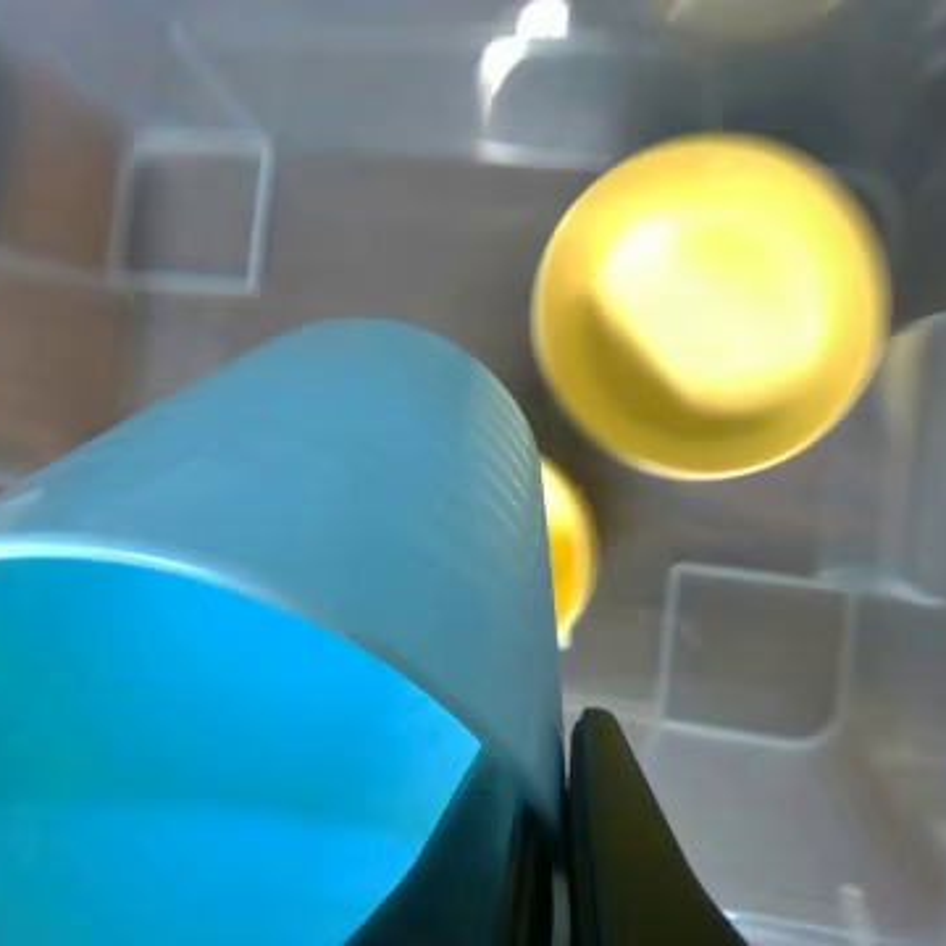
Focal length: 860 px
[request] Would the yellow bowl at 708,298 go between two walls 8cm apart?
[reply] no
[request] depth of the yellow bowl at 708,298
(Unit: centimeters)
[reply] 33.1
